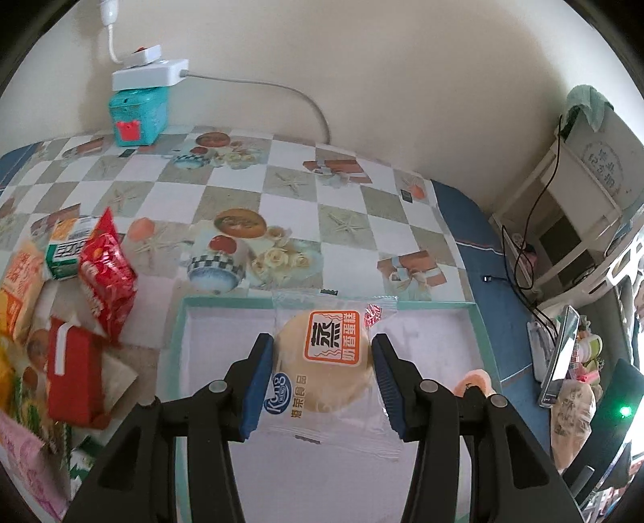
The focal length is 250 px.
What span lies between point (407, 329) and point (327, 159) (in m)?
0.266

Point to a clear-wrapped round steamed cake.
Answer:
[324,368]

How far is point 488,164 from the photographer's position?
1.322 ft

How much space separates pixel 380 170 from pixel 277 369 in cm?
36.1

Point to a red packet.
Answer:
(107, 258)

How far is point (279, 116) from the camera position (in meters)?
0.325

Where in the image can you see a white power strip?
[149,73]

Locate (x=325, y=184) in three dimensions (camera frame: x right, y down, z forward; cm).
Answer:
(0.5, -12.2, 31.2)

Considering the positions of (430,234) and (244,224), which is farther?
(430,234)

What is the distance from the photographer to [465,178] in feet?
1.448

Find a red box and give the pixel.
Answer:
[73, 374]

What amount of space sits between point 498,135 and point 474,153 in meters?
0.071

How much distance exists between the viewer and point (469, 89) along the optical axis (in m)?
0.269

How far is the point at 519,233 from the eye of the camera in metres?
0.536

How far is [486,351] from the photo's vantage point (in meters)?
0.223

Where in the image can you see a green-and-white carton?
[67,252]

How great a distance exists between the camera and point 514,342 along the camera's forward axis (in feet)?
0.929

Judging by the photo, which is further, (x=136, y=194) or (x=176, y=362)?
(x=136, y=194)

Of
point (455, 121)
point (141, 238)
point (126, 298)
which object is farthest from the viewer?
point (455, 121)

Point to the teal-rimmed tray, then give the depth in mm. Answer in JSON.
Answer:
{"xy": [181, 322], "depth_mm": 146}

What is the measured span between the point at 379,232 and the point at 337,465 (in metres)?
0.253

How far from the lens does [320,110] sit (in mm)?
322

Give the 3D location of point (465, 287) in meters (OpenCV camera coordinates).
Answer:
(0.198, 0.015, 0.299)
